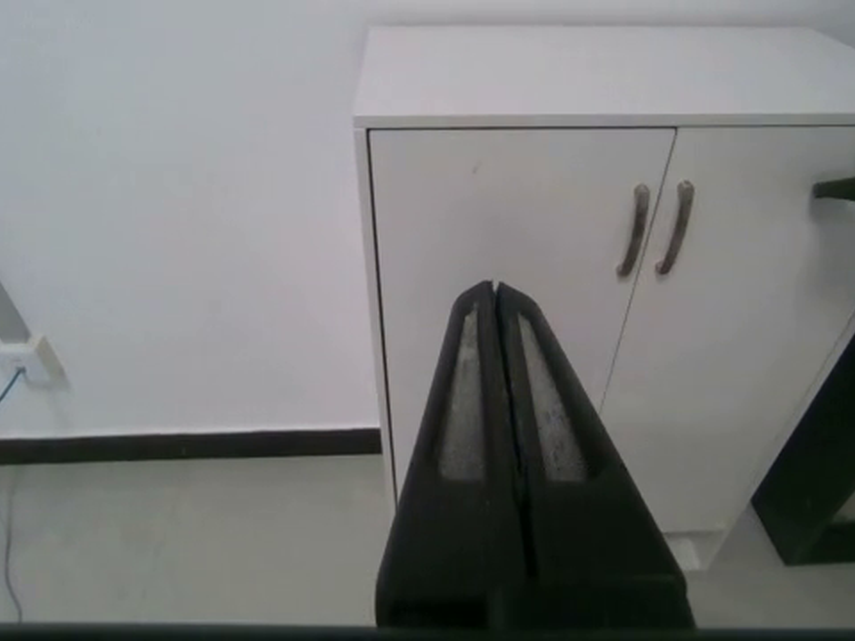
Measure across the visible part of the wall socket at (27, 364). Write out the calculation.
True size ≈ 8.2 cm
Opposite edges: (4, 370), (56, 357)
Size in pixels = √((56 − 4)² + (370 − 357)²) = 54 px
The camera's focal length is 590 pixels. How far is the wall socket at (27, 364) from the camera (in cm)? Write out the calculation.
Distance from the camera = focal length × true size / size in pixels = 590 × 8.2 / 54 = 89.6 cm
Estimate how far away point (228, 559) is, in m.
1.011
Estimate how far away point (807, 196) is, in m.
0.524
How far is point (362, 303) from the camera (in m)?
0.926
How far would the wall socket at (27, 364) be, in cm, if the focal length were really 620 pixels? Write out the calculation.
Distance from the camera = focal length × true size / size in pixels = 620 × 8.2 / 54 = 94.1 cm
